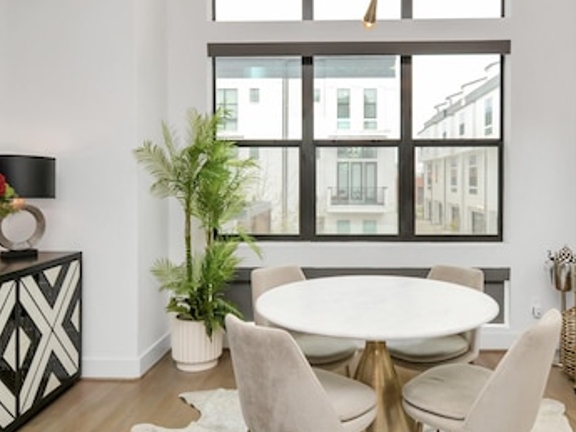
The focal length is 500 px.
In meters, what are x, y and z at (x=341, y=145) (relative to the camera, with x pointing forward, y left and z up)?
(4.16, -0.46, 0.60)

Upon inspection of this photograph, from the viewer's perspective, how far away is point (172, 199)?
4162 millimetres

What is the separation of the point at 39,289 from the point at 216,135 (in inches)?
63.1

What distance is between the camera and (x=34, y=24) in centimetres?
352

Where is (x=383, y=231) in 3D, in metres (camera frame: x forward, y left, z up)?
(4.19, -0.81, -0.12)

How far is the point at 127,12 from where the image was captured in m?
3.44

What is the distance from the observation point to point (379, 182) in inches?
165

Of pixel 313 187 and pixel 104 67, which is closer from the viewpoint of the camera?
pixel 104 67

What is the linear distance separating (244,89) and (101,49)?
1.19 m

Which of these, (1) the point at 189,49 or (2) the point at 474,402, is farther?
(1) the point at 189,49

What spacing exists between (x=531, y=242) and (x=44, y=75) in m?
3.85

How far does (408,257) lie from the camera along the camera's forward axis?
13.3ft

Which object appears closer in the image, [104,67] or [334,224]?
[104,67]

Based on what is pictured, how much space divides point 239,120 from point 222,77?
401 millimetres

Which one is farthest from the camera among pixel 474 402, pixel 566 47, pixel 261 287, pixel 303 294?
pixel 566 47

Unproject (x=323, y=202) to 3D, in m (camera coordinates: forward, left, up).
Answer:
(4.23, -0.31, 0.12)

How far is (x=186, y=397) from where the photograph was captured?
129 inches

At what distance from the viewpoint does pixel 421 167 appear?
412cm

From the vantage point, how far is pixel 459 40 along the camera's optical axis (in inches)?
151

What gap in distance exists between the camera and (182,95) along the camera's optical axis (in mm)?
4114

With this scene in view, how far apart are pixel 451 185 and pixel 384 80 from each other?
3.43ft

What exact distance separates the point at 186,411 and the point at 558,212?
3104 mm

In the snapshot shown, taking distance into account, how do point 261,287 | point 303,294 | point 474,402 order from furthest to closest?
point 261,287 > point 303,294 > point 474,402
